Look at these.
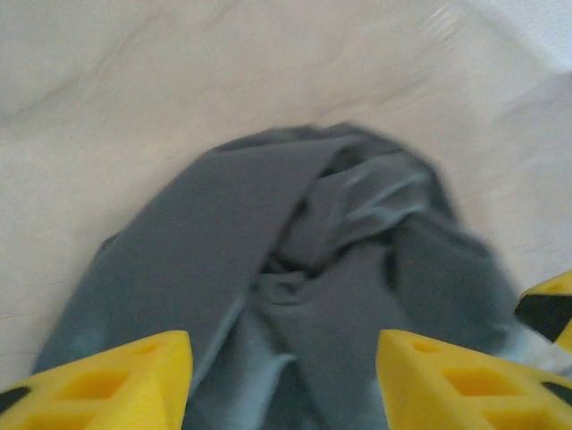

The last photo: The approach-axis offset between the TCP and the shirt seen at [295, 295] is three inches.
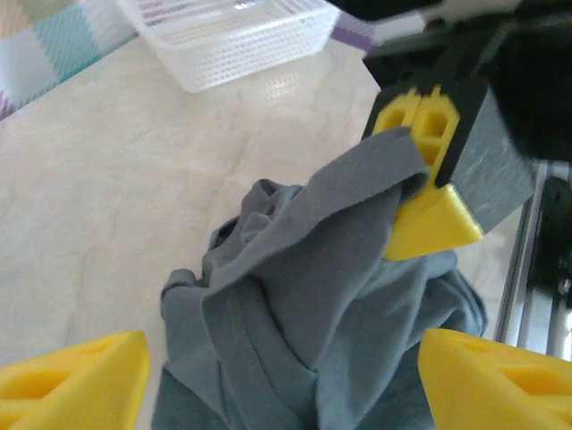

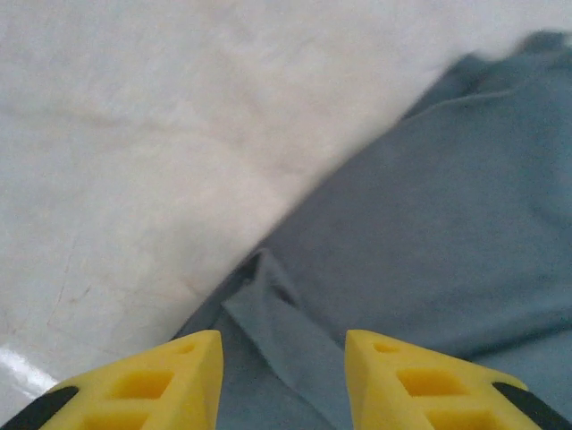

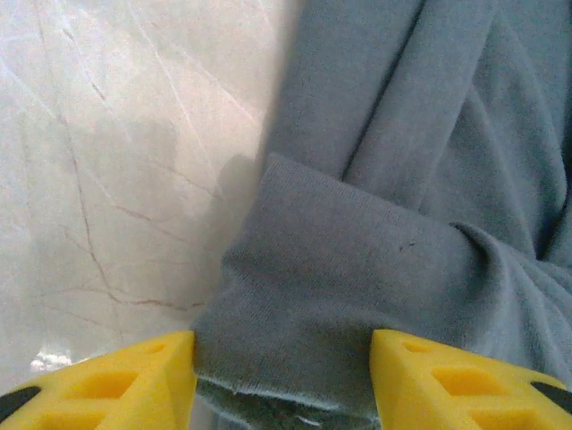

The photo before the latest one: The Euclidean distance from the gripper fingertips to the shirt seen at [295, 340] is four inches.
